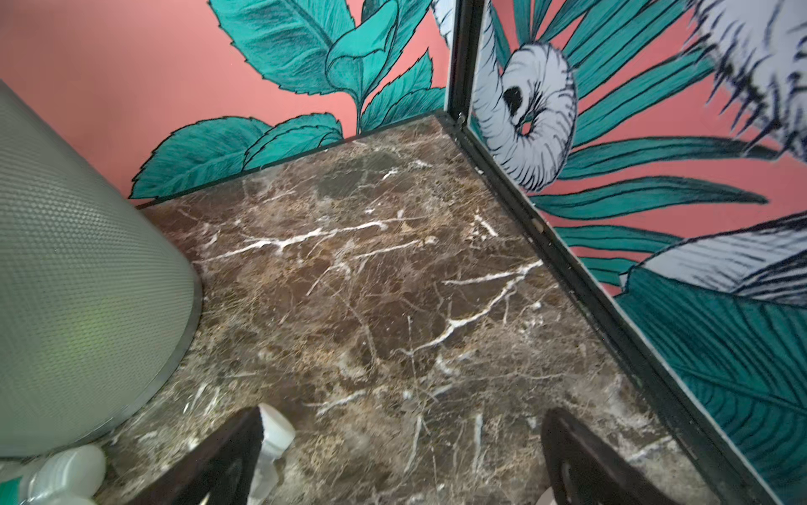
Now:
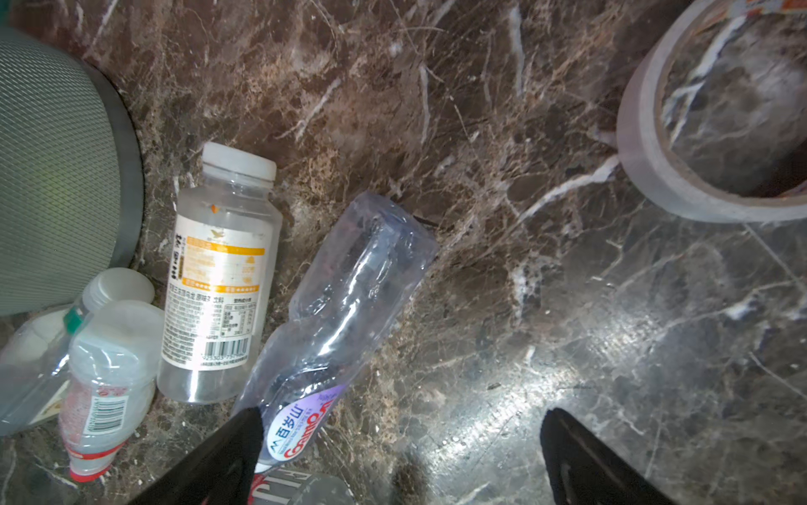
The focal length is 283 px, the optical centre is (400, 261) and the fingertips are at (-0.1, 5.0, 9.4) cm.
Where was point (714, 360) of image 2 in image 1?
out of view
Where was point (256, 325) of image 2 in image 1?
out of view
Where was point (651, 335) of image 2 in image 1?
out of view
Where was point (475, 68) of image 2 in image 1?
[450, 438]
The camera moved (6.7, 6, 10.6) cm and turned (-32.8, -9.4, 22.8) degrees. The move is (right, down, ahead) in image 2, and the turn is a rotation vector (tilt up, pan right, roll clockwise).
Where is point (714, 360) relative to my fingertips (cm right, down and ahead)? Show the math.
In image 1: out of view, so can't triangulate
Depth by eye: about 13.5 cm
Right of the camera: about 15.1 cm
Down from the camera: about 4.4 cm
From the fingertips = (right, down, depth) - fingertips = (15.1, 4.4, 13.5) - (-0.1, 5.0, 9.4) = (15.2, -0.6, 4.1) cm
Between the fingers? no
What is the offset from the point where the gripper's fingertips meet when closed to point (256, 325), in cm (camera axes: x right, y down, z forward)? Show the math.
In image 1: out of view, so can't triangulate
Depth by eye: about 19.3 cm
Right of the camera: about -9.8 cm
Down from the camera: about 4.0 cm
From the fingertips = (right, down, depth) - fingertips = (-9.8, 4.0, 19.3) - (-0.1, 5.0, 9.4) = (-9.7, -1.0, 9.9) cm
Between the fingers? no
